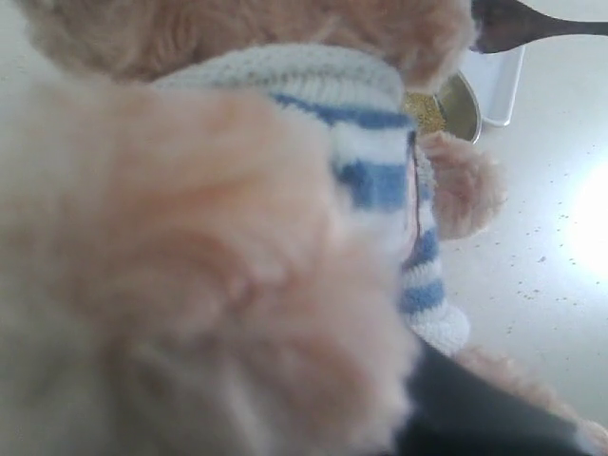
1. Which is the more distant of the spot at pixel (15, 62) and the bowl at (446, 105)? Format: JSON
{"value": "bowl at (446, 105)"}
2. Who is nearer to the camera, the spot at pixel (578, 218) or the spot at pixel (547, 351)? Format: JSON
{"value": "spot at pixel (547, 351)"}
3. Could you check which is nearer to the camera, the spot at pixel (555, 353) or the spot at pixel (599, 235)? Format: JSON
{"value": "spot at pixel (555, 353)"}
